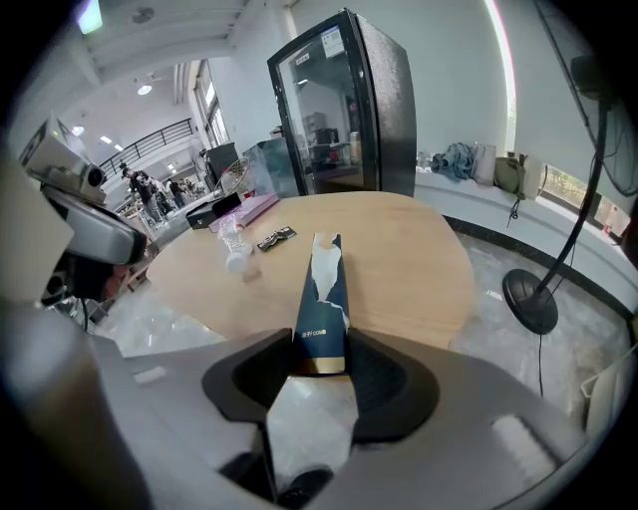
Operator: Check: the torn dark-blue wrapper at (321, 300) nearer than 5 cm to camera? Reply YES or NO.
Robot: NO
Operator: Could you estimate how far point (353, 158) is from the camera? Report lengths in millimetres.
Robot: 462 mm
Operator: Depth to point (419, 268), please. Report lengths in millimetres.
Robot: 183 mm
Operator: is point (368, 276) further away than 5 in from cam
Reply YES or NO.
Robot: YES
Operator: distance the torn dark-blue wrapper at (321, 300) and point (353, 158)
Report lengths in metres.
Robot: 0.526 m
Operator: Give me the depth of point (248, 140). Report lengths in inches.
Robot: 82.9 in
